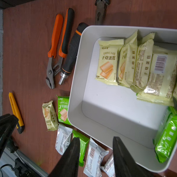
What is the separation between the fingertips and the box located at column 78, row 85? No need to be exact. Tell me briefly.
Something like 147 millimeters.
